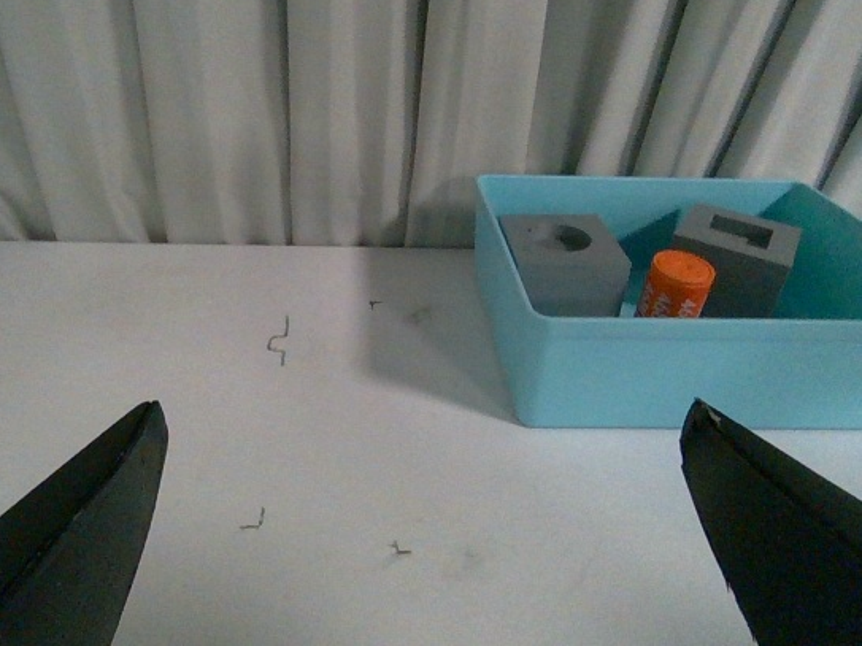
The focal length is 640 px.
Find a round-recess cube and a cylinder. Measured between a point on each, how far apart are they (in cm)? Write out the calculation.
Round-recess cube: at (564, 262), depth ≈ 49.5 cm
Cylinder: at (675, 284), depth ≈ 47.0 cm
Offset in the image plane ≈ 7.7 cm
Depth offset = 49.5 - 47.0 = 2.5 cm
Total distance = sqrt(offset in the image plane^2 + depth offset^2) = sqrt(7.7^2 + 2.5^2) = 8.1 cm
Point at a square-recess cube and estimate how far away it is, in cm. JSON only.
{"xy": [735, 257], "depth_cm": 51.4}
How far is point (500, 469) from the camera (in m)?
0.43
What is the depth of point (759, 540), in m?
0.08
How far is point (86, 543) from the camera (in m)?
0.08
